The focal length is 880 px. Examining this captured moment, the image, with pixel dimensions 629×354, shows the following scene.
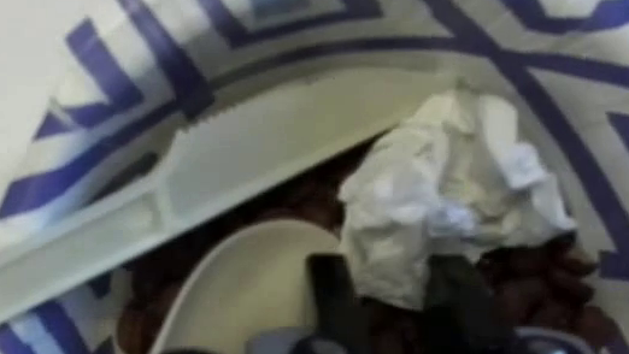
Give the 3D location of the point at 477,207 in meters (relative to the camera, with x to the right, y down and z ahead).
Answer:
(0.031, 0.006, 0.173)

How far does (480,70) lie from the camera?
0.171m

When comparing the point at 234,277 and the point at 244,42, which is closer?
the point at 244,42

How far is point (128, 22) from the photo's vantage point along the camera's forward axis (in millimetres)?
140

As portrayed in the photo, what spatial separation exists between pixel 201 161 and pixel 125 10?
0.032m

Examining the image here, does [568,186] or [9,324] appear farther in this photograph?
[568,186]

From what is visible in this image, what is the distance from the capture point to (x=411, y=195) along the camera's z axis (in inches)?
6.69

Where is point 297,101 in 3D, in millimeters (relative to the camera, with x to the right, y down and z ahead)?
(-4, -14, 170)

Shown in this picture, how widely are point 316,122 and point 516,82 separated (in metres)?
0.038

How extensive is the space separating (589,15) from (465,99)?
29mm

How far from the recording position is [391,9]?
15.1cm

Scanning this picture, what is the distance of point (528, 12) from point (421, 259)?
5.0cm

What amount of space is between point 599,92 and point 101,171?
90 millimetres

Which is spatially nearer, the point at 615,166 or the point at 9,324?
the point at 9,324

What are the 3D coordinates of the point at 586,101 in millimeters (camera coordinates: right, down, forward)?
(49, -14, 170)

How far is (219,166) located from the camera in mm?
161

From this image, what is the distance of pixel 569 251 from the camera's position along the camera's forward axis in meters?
0.189

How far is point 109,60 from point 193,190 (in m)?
0.029

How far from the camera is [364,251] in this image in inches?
6.82

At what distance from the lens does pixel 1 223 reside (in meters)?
0.144

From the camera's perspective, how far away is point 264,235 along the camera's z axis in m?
0.171
